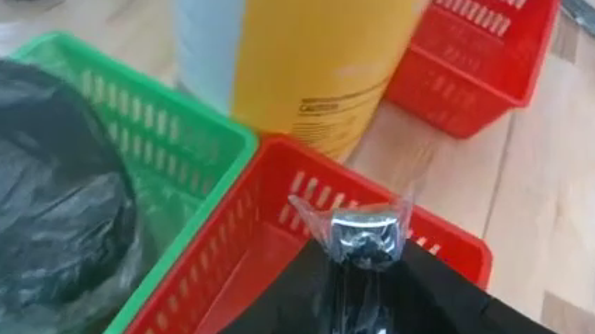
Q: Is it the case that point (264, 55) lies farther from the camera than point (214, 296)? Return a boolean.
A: false
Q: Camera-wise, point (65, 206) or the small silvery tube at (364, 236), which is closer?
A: the small silvery tube at (364, 236)
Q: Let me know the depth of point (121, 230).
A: 20.5 cm
